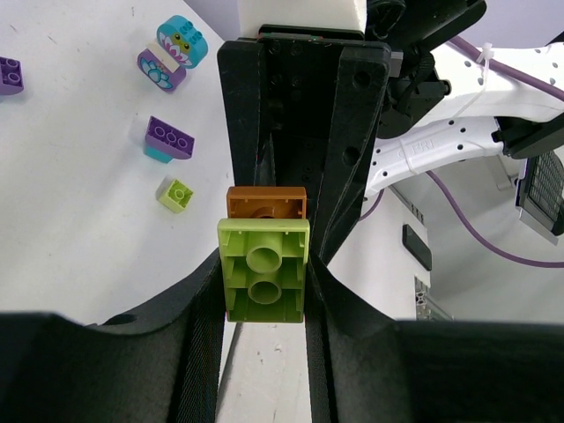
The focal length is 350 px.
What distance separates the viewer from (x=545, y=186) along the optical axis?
2.229 feet

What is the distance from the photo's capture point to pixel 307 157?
0.171 meters

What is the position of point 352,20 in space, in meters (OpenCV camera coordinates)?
(0.031, -0.084, 0.148)

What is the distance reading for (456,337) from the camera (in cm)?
3.3

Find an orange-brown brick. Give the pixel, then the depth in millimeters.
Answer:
[267, 202], 136 millimeters

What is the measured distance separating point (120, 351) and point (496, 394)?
0.147 feet

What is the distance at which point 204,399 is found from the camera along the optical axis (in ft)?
0.313

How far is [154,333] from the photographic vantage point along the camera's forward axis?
0.197ft

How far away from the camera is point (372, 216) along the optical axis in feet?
2.804

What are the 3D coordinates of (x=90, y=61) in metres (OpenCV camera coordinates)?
(-0.244, -0.195, 0.437)

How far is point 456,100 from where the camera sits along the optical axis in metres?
0.317

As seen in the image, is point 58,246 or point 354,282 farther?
point 354,282

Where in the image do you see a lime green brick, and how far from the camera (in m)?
[265, 268], 0.125 m

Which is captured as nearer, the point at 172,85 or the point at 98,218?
the point at 98,218

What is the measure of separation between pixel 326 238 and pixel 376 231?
706 millimetres

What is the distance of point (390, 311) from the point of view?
0.774m

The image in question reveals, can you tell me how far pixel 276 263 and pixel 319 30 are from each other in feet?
0.339

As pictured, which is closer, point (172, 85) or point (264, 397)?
point (264, 397)

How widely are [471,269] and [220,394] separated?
50.15 inches
